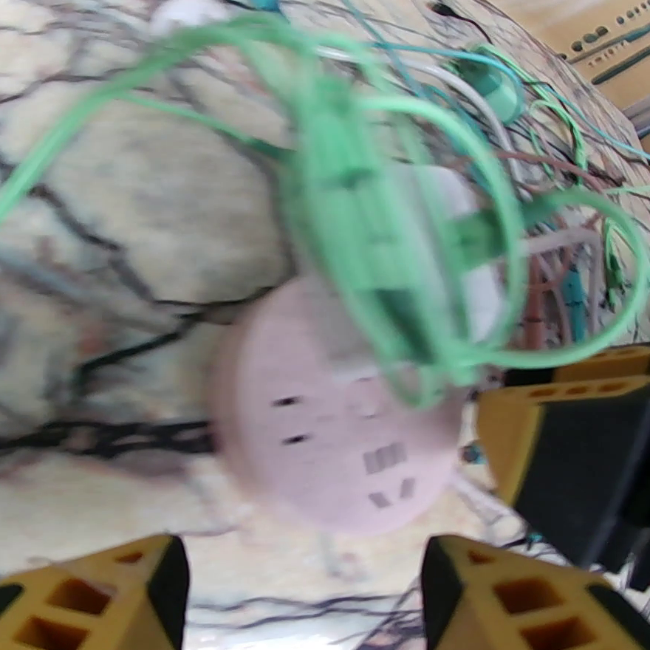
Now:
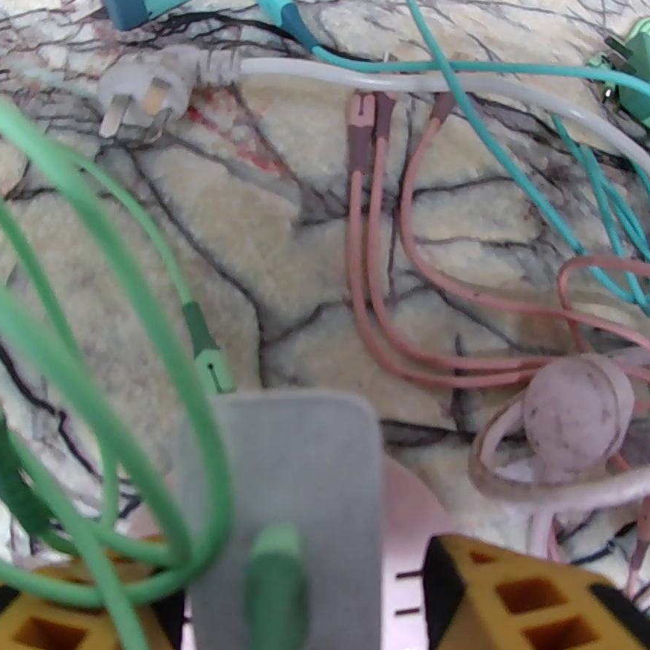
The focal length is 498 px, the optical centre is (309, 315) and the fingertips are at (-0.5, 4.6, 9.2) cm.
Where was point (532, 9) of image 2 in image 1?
[404, 29]
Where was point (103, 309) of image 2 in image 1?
[150, 167]
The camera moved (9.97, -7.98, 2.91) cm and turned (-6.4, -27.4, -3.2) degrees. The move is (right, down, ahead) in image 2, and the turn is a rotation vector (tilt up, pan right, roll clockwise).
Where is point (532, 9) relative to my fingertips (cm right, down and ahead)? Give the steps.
Match in image 1: (404, 29)
Lens distortion: too large to triangulate
Estimated depth ≈ 18.6 cm
Right of the camera ≈ 11.0 cm
Down from the camera ≈ -15.0 cm
From the fingertips = (right, down, depth) − fingertips = (11.0, -15.0, 18.6) − (-0.5, 4.6, 9.2) = (11.5, -19.6, 9.4) cm
Between the fingers? no
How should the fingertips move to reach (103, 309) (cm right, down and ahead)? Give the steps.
Match in image 1: (150, 167)
Lens distortion: small
Corrected for the turn = (150, 167) rotated by (6.4, 27.4, 3.2) degrees = (403, 107)
Disparity in x = 403 − 103 = 300 px
Pixels from centre = 403 − 309 = 94 px
Depth = (focal length × move right − pixels from centre × move ahead) ÷ disparity = (498 × 9.97 − 94 × 2.91) ÷ 300 = (4965.06 − 273.54) ÷ 300 = 4691.52 ÷ 300 = 15.6 cm
Right of the camera ≈ -7.0 cm
Down from the camera ≈ -0.2 cm
From the fingertips = (right, down, depth) − fingertips = (-7.0, -0.2, 15.6) − (-0.5, 4.6, 9.2) = (-6.5, -4.8, 6.4) cm
Between the fingers? no
